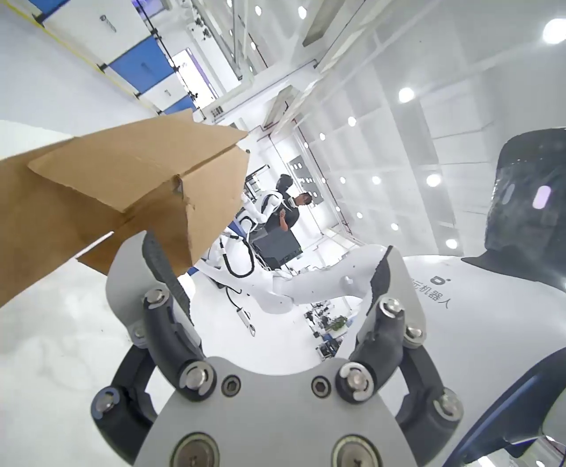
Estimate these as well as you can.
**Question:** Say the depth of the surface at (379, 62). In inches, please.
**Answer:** The surface at (379, 62) sits about 269.9 in away.

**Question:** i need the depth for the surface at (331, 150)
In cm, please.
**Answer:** 970.2 cm or so.

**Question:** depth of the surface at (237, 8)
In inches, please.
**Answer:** Looks like 196.5 in.

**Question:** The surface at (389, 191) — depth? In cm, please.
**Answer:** Estimated at 825.6 cm.

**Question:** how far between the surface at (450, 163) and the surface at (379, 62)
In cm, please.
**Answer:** They're about 418.8 cm apart.

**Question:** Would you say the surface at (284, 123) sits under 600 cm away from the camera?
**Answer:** no

